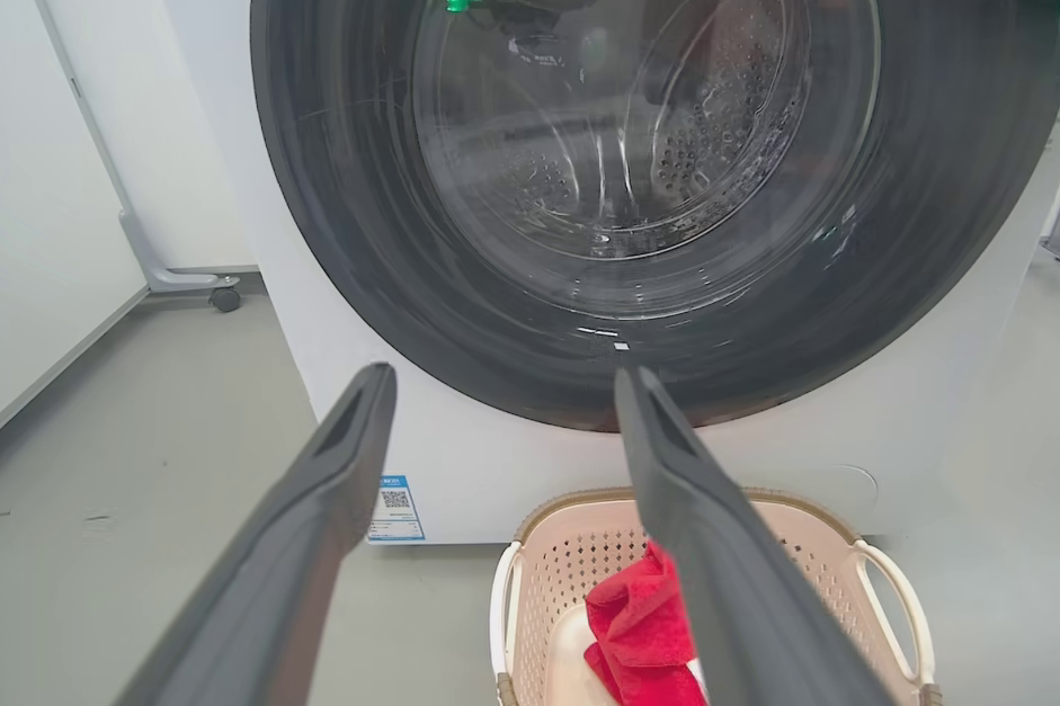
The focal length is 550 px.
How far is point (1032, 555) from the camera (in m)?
0.53
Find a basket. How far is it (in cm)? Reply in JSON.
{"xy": [582, 538], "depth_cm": 48.4}
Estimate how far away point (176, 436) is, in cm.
79.0
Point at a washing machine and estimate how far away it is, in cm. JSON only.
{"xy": [632, 130], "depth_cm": 38.5}
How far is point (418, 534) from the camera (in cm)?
56.8
